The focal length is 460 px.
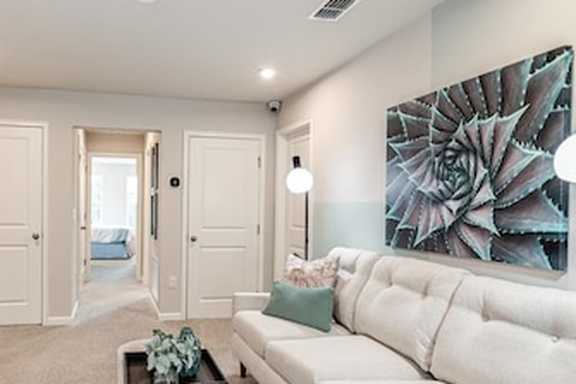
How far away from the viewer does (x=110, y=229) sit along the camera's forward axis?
9.35m

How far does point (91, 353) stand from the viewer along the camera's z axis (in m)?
3.59

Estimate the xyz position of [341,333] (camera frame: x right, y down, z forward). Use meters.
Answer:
(0.30, 0.89, 3.00)

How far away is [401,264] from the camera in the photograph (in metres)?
2.90

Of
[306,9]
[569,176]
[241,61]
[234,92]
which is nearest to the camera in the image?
[569,176]

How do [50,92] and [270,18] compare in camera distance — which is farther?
[50,92]

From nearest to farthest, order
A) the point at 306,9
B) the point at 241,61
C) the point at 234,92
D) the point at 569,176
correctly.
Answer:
the point at 569,176 → the point at 306,9 → the point at 241,61 → the point at 234,92

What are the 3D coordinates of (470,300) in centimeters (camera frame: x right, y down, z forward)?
(80, 50, 232)

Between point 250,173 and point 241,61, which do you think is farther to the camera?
point 250,173

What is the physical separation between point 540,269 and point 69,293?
405 centimetres

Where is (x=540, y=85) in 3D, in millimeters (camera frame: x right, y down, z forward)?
(1064, -463, 2328)

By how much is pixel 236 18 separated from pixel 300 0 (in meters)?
0.43

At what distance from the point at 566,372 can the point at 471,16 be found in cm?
182

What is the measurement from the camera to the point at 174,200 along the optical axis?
195 inches

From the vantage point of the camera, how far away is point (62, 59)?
3.50 metres

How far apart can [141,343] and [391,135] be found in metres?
2.12

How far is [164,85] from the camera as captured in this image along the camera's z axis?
4.41m

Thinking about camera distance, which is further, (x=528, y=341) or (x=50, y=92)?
(x=50, y=92)

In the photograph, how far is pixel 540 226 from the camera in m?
2.28

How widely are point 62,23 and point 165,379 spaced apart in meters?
2.32

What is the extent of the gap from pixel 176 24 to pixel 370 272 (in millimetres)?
2049

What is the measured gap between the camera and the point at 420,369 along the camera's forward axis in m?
2.42

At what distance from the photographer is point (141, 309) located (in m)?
5.22
